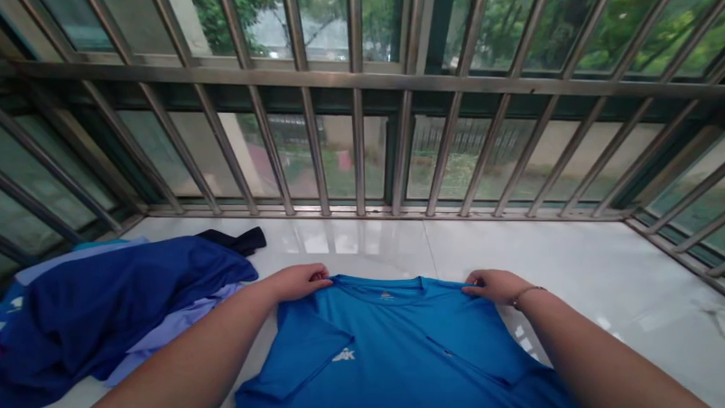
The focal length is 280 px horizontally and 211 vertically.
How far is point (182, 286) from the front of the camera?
0.502 metres

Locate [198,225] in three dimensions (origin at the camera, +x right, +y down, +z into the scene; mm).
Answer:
(-447, 84, 806)

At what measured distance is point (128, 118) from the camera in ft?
4.783

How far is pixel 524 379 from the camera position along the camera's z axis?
0.359 m

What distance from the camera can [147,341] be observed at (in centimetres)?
43.0

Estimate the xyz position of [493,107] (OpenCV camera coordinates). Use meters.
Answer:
(0.286, -0.272, 0.643)

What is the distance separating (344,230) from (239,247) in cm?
31.3

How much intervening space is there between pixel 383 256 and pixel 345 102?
0.620 meters

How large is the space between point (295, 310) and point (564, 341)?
0.431m

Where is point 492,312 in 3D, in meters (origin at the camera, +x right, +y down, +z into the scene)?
(0.249, 0.274, 0.482)

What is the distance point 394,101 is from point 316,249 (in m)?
0.610

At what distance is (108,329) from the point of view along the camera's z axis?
39.5 cm

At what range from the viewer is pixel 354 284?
55.7 cm

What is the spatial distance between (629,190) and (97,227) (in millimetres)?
1444

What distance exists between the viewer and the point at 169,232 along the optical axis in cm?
77.8

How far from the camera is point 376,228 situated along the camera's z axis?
2.952 feet

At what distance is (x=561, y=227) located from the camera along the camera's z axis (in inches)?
31.35

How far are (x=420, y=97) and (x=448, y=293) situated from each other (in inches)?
21.02
